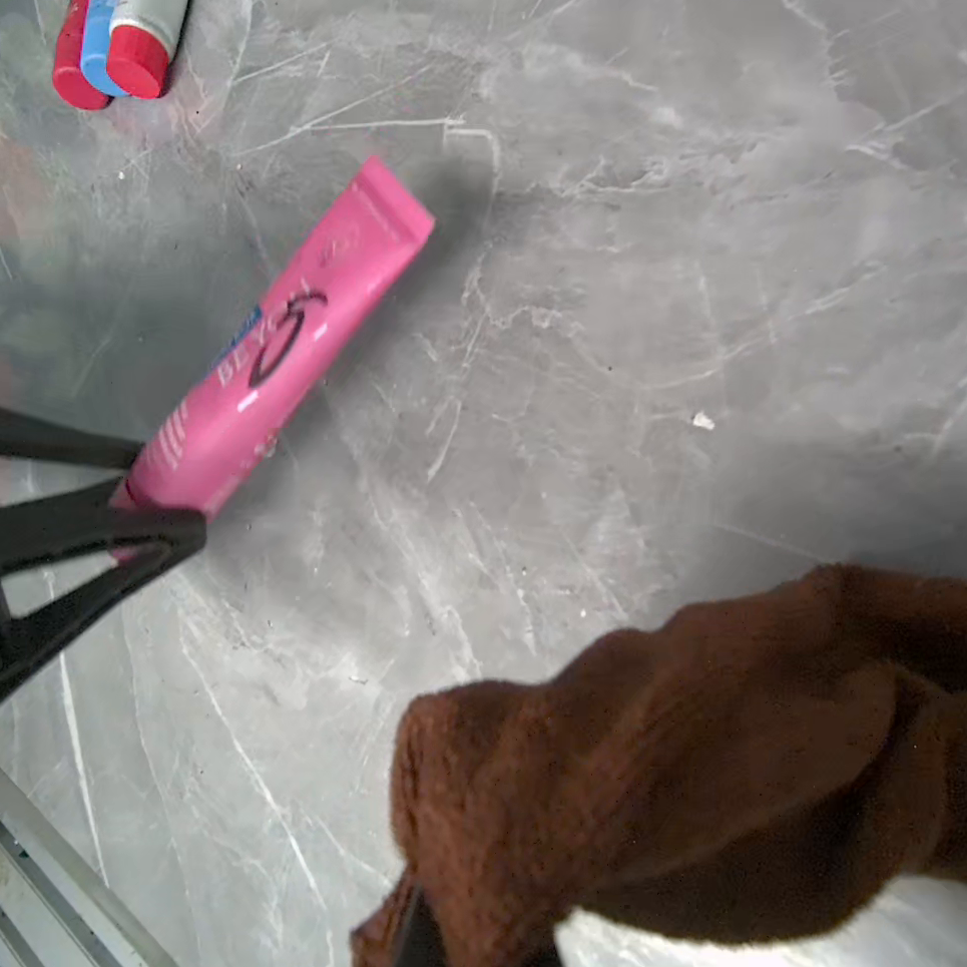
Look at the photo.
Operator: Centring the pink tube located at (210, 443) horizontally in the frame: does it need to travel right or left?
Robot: right
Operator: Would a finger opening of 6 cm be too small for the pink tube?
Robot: No.
